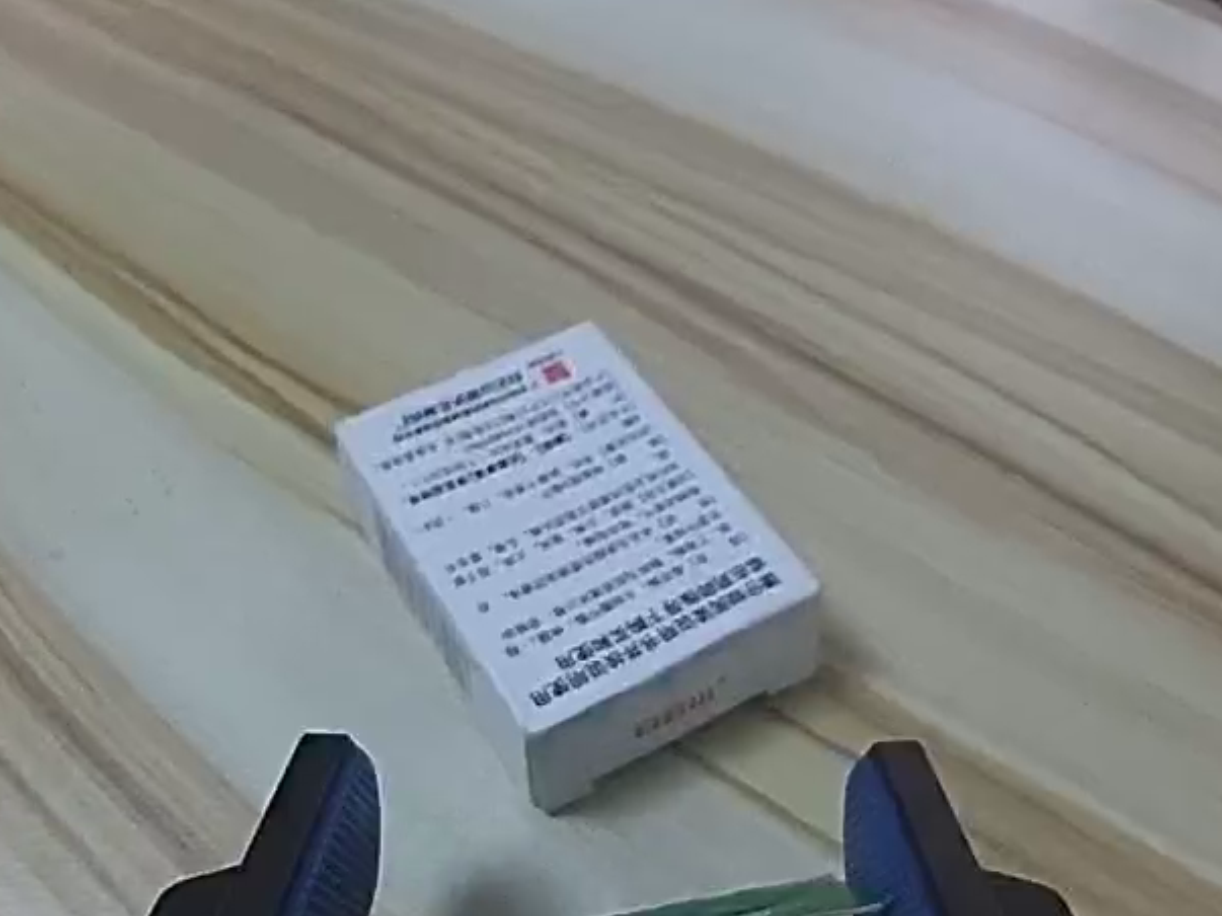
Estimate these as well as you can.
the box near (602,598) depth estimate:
14.3 centimeters
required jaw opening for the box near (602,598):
4.1 centimeters
